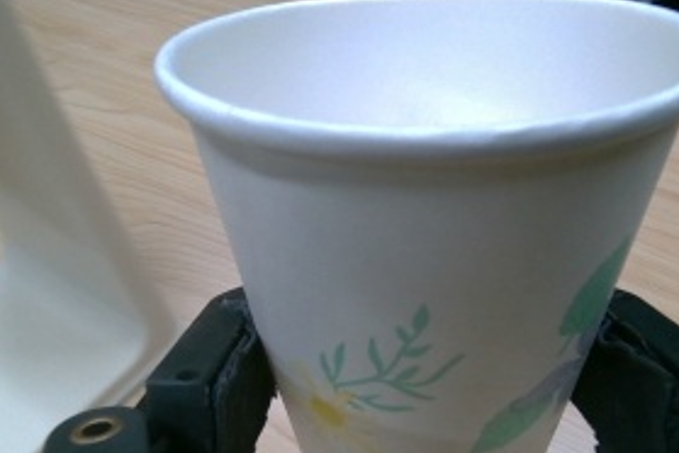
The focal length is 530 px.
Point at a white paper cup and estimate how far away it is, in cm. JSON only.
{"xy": [458, 176], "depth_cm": 4.5}
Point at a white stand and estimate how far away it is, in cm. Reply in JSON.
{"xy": [37, 347], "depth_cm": 22.0}
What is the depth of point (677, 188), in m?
0.298
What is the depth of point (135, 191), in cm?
30.5
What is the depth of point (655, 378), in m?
0.071
